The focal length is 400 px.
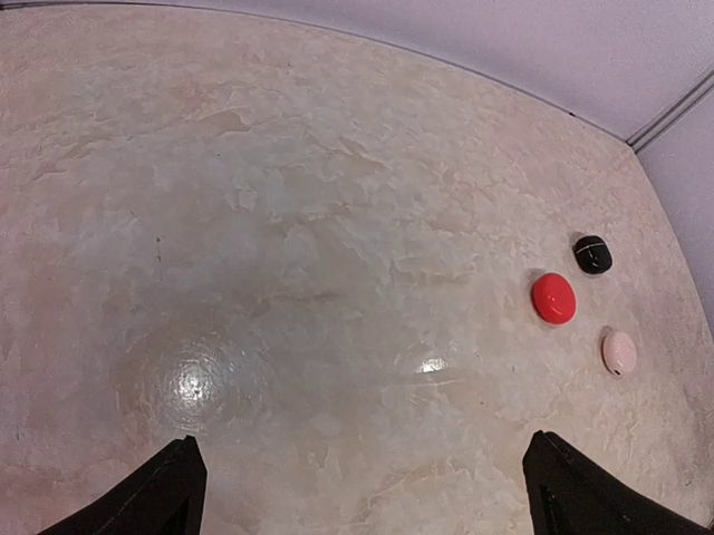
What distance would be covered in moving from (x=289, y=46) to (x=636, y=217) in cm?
56.4

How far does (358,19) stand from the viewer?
0.45 meters

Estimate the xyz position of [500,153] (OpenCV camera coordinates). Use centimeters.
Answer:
(16.4, -13.3, 42.3)

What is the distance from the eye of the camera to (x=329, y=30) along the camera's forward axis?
1.356ft

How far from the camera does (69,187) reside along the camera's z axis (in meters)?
0.22

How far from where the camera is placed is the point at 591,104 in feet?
2.01

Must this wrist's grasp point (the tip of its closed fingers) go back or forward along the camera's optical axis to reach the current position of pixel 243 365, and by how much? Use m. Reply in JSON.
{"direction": "forward", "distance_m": 0.128}

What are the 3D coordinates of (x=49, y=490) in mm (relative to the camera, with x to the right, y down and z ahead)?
(-169, 122, 144)

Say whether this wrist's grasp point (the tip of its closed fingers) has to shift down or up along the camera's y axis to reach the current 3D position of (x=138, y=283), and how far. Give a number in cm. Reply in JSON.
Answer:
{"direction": "up", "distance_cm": 4.1}

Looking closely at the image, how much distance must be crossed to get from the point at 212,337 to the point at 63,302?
99 mm

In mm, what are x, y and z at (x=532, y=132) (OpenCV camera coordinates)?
(240, -187, 485)

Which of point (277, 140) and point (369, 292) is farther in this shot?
point (277, 140)

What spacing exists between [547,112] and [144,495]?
0.66 metres

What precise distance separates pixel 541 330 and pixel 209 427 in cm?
28.1

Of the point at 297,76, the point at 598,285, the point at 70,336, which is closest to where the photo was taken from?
the point at 70,336

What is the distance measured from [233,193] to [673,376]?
1.826 feet

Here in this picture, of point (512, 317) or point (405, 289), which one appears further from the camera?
point (512, 317)

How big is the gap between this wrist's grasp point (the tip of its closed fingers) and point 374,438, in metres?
0.15

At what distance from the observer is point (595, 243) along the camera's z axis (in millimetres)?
385

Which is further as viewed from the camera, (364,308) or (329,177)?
(329,177)

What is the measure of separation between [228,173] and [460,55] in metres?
0.42

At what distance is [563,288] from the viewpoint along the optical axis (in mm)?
333

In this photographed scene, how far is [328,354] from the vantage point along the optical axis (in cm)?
24.6

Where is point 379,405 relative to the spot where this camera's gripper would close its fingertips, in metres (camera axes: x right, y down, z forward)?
(0.013, 0.037, 0.148)

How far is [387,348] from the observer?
10.34 inches

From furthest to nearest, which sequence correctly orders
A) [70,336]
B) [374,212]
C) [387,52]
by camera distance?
1. [387,52]
2. [374,212]
3. [70,336]

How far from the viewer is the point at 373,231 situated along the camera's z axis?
30.1 cm
